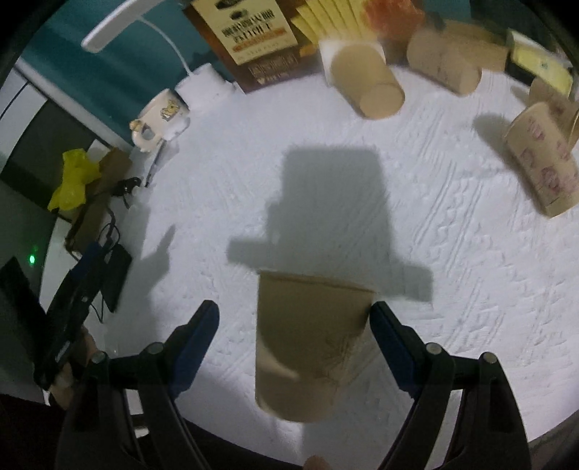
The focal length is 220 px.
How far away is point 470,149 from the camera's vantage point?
150 millimetres

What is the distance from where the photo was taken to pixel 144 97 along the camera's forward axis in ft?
1.39

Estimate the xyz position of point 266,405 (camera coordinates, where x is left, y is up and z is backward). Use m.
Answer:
(0.015, -0.092, -0.100)

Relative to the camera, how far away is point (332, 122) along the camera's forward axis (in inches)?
8.90

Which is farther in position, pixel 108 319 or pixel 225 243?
pixel 108 319

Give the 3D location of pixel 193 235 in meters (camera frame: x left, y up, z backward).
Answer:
(0.117, 0.008, -0.243)

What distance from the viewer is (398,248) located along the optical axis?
0.507 feet

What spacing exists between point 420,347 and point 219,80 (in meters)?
0.52

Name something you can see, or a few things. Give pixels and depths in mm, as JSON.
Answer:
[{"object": "cup", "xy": [311, 347], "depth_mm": 99}]

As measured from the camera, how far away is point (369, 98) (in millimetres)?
179

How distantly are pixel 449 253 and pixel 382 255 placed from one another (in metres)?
0.06

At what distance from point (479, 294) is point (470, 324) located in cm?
2.3

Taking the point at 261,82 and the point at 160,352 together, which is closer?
the point at 160,352

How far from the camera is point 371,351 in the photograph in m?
0.14

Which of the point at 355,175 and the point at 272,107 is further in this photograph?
the point at 272,107

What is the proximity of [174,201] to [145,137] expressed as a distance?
249mm

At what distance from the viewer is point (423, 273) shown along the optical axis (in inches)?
5.55

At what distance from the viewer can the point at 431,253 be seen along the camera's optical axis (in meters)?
0.14
